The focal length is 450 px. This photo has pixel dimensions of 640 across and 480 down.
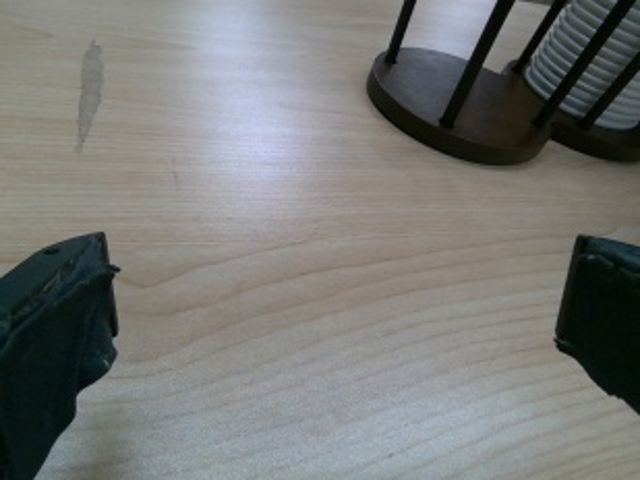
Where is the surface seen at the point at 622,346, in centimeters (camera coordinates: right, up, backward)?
(5.1, -1.8, -7.8)

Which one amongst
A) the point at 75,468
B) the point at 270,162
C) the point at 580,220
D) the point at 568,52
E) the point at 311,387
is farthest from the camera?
the point at 568,52

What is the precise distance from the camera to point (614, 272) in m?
0.078

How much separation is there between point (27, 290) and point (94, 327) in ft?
0.063

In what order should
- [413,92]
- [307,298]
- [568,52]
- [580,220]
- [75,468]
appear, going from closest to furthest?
[75,468]
[307,298]
[580,220]
[413,92]
[568,52]

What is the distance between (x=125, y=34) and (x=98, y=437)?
0.707ft

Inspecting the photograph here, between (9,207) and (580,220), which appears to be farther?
(580,220)

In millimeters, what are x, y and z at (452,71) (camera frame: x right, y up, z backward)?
(82, 105, -286)

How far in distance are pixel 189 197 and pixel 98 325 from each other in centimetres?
9.2

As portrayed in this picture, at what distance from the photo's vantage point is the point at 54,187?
15.1 cm

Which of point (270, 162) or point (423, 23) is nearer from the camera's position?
point (270, 162)

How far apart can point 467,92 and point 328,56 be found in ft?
0.320

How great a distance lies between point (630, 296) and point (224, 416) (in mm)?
91

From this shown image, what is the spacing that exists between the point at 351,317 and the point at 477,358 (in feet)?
0.142

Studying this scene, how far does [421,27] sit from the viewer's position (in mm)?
368

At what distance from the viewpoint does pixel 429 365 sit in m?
0.142

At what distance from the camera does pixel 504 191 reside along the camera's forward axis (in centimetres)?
22.6

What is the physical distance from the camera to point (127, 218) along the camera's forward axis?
0.492ft

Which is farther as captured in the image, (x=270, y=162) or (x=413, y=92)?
(x=413, y=92)

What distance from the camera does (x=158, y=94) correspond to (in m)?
0.206

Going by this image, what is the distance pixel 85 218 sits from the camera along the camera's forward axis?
0.476 ft

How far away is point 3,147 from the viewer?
0.157m

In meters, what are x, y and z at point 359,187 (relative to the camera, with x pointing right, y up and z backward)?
(0.017, 0.023, -0.196)
